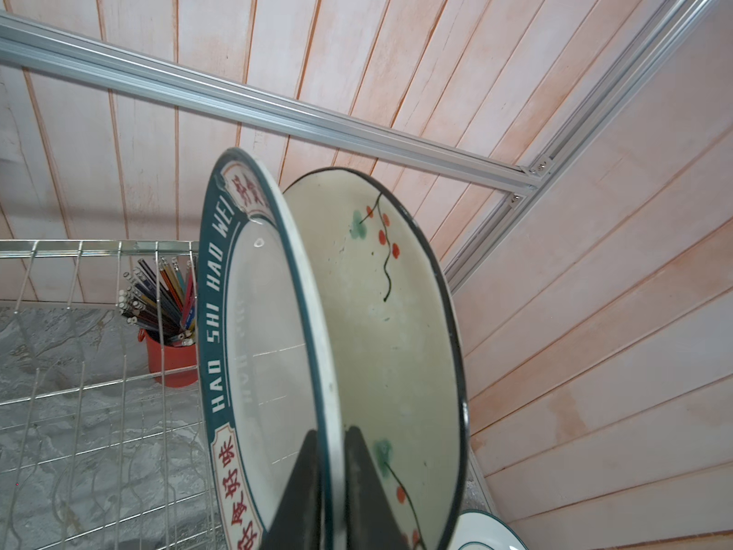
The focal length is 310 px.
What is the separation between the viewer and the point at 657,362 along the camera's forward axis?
1.459 feet

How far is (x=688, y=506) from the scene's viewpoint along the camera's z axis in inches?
16.32

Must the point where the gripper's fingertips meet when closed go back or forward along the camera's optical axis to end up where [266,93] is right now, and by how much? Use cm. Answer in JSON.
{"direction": "forward", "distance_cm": 25.0}

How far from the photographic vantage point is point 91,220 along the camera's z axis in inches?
15.82

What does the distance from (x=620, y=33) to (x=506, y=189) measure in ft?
0.718

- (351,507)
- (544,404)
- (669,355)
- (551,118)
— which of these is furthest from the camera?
(544,404)

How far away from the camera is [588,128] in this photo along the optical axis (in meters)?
0.497

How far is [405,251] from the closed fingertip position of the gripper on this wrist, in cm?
6.9

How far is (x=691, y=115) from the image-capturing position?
16.87 inches

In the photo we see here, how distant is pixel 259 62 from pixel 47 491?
0.537 m

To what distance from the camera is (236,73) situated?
0.342 m

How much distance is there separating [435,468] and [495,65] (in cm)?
48.2

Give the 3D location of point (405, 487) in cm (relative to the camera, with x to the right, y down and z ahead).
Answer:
(1.3, 6.9, 11.0)

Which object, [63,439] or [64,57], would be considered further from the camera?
[63,439]

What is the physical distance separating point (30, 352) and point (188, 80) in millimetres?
429

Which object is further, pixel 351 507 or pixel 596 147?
pixel 596 147

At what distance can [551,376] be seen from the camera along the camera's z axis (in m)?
0.554

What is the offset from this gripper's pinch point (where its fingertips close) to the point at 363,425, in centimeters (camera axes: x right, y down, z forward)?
(1.0, 1.0, 3.5)

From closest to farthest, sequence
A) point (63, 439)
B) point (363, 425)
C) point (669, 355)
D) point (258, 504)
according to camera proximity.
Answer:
1. point (363, 425)
2. point (258, 504)
3. point (63, 439)
4. point (669, 355)

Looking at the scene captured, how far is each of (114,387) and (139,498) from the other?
15.0 cm

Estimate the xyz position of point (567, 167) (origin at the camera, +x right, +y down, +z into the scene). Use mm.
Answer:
(325, -166, 540)

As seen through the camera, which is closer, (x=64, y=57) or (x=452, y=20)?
(x=64, y=57)

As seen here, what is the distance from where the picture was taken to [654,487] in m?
0.440

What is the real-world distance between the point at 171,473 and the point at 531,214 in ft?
2.269

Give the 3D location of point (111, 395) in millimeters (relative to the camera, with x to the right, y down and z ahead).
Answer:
(-371, 164, 408)

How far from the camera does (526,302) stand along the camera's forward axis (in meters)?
0.596

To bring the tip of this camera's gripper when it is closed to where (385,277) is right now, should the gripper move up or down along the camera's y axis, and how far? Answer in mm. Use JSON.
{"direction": "up", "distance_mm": 48}
